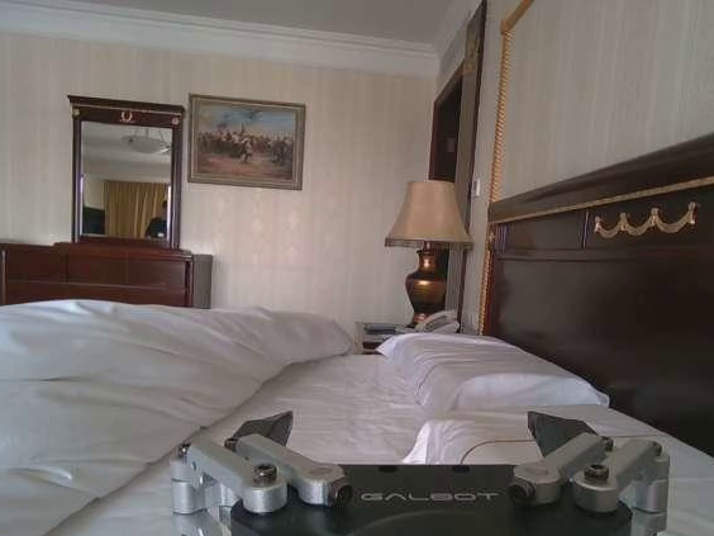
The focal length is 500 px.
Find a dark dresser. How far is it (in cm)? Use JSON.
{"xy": [62, 271], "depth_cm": 305.6}
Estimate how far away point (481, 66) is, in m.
2.52
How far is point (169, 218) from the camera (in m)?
3.51
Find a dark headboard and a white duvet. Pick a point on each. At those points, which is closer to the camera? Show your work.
Dark headboard: at (679, 322), depth: about 94.8 cm
White duvet: at (99, 385), depth: about 69.9 cm
Comparison: 69.9 < 94.8
Answer: white duvet
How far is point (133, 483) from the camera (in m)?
0.76
